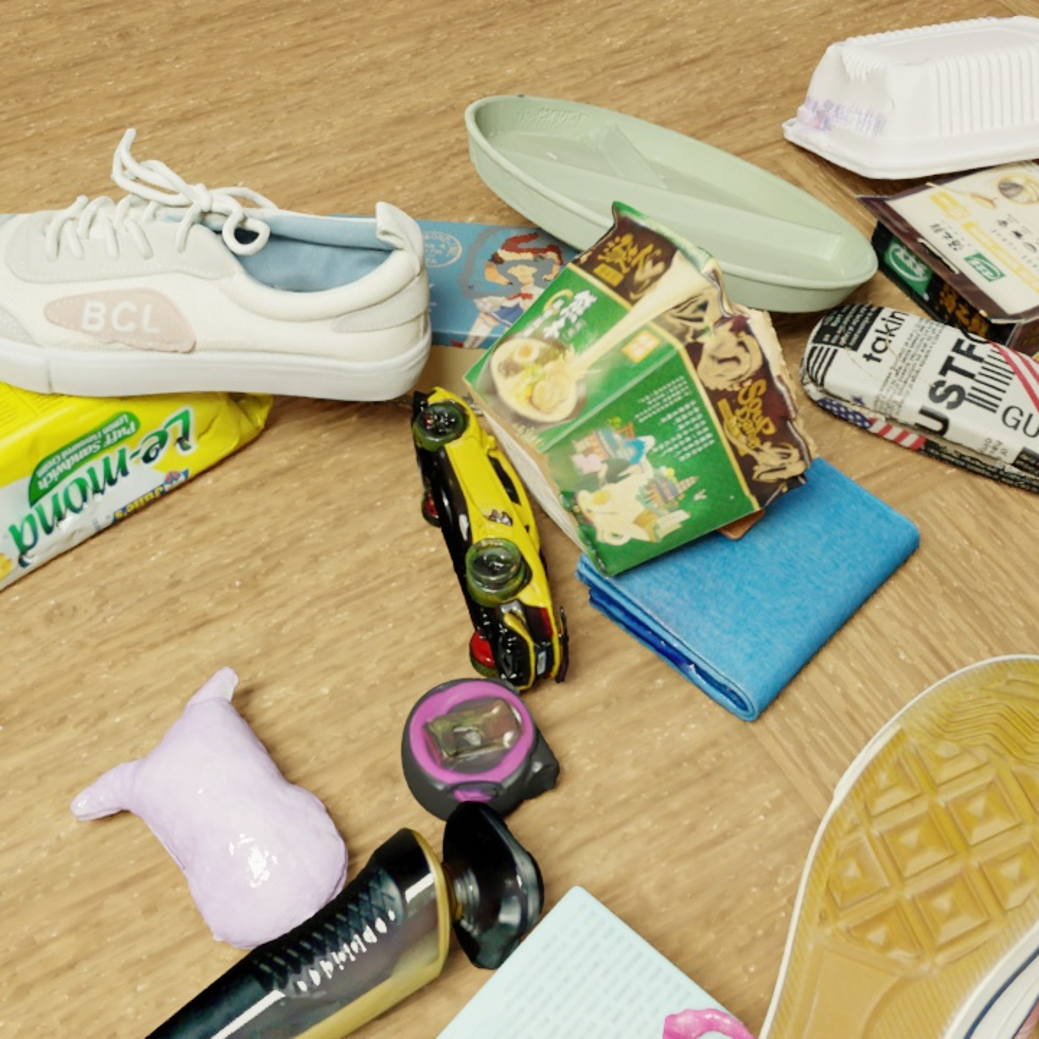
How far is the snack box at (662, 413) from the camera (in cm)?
57.0
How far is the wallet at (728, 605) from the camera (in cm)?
60.3
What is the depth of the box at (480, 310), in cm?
67.9
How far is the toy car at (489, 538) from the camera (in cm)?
58.6
